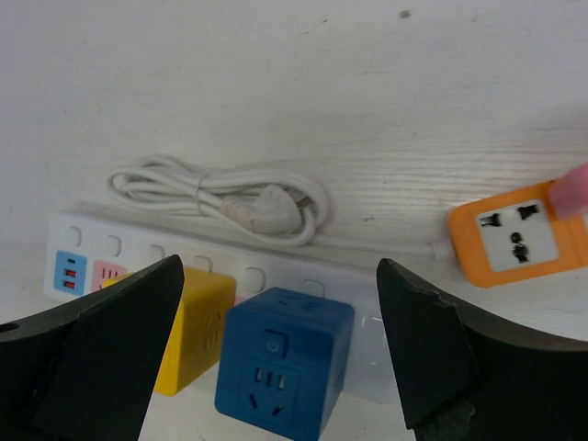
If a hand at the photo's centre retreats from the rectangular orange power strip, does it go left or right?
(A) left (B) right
A
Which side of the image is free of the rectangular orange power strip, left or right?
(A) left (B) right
A
